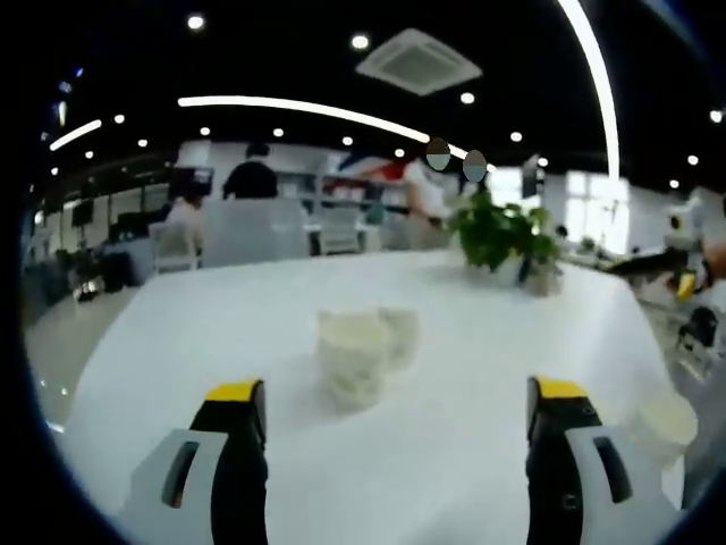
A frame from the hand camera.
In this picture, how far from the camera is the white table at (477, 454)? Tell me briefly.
The depth is 6.6 inches.
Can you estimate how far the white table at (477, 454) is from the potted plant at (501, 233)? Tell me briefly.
Around 24.2 inches, point to point.
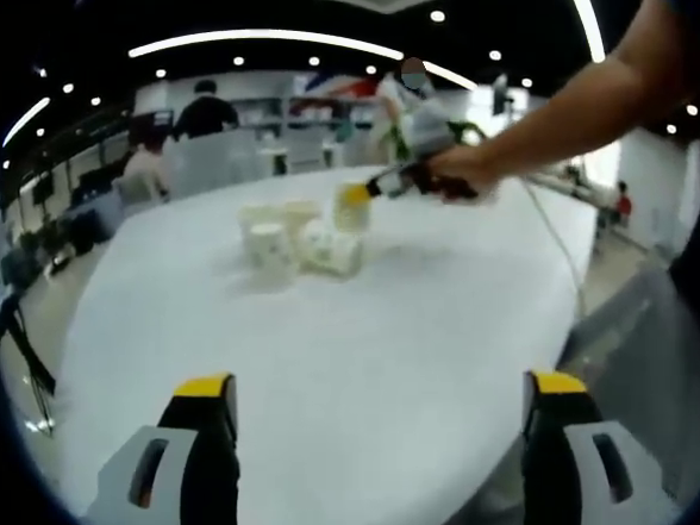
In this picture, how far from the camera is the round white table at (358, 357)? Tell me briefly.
The depth is 9.6 inches.
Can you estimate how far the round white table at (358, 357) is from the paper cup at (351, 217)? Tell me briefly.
Around 9.2 inches, point to point.
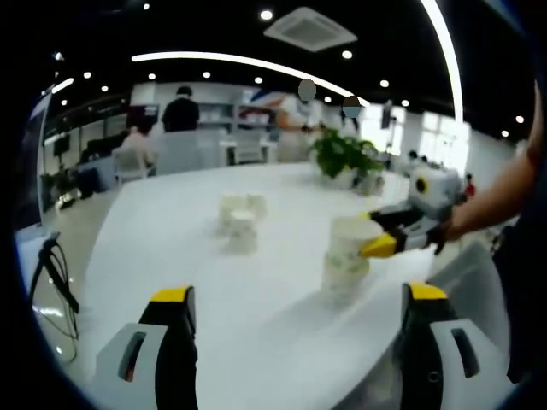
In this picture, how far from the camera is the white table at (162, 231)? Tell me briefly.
The depth is 15.9 inches.
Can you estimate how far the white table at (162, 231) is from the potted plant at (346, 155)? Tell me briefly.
Around 31.1 inches, point to point.
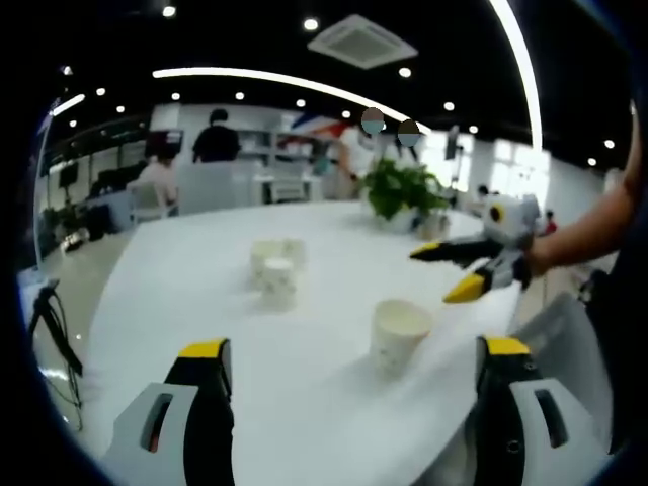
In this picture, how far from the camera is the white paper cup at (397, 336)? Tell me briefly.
The depth is 8.6 inches.
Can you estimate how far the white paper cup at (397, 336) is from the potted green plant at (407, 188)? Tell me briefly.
Around 26.8 inches, point to point.
